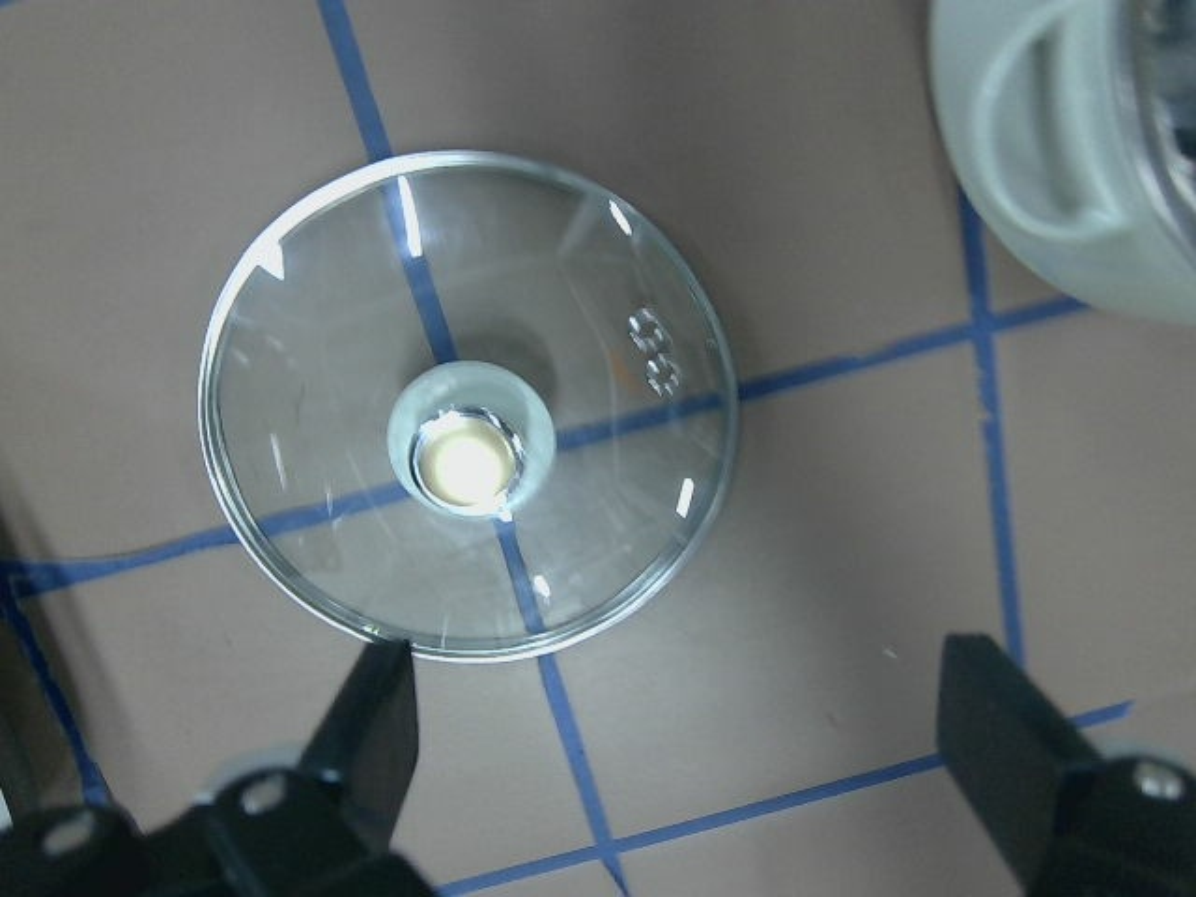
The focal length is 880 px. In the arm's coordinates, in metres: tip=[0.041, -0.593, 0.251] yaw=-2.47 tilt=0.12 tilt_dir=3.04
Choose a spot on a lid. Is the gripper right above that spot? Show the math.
Lid: at (468, 378)
Spot straight below the gripper: (601, 373)
Error right in the image ~ -0.055 m
Error up in the image ~ 0.009 m
Image right, in the arm's axes = (cos(yaw), sin(yaw)) = (cos(-2.47), sin(-2.47)) = (-0.783, -0.622)
Image up, in the arm's axes = (-sin(yaw), cos(yaw)) = (0.622, -0.783)
Move = error right * image right + error up * image up = -0.055 * (-0.783, -0.622) + 0.009 * (0.622, -0.783) = (0.049, 0.027) m
New position = tip + move = (0.041, -0.593) + (0.049, 0.027) = (0.090, -0.566) m
Length of the move = sqrt(0.049**2 + 0.027**2) = 0.056 m
Lined up (within 0.02 m)? 0.056 >= 0.02, so no
